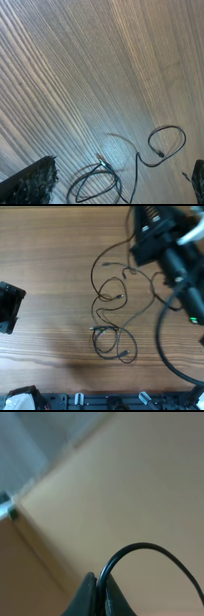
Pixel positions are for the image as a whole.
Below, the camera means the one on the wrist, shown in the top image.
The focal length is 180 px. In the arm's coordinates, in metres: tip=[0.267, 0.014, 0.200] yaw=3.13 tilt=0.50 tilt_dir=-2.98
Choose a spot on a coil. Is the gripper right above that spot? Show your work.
Coil: at (98, 181)
Going straight down, the gripper lands at: (57, 77)
Gap right in the image: about 0.053 m
Gap up in the image: about -0.228 m
Image right, in the arm's axes = (cos(yaw), sin(yaw)) = (cos(3.13), sin(3.13)) = (-1.000, 0.012)
Image up, in the arm's axes = (-sin(yaw), cos(yaw)) = (-0.012, -1.000)
Move = gap right * image right + gap up * image up = 0.053 * (-1.000, 0.012) + (-0.228) * (-0.012, -1.000) = (-0.050, 0.229) m
Target = tip + move = (0.267, 0.014) + (-0.050, 0.229) = (0.217, 0.243) m
Distance to move = sqrt((-0.050)^2 + 0.229^2) = 0.234 m
Lined up (within 0.02 m)? 0.234 >= 0.02, so no
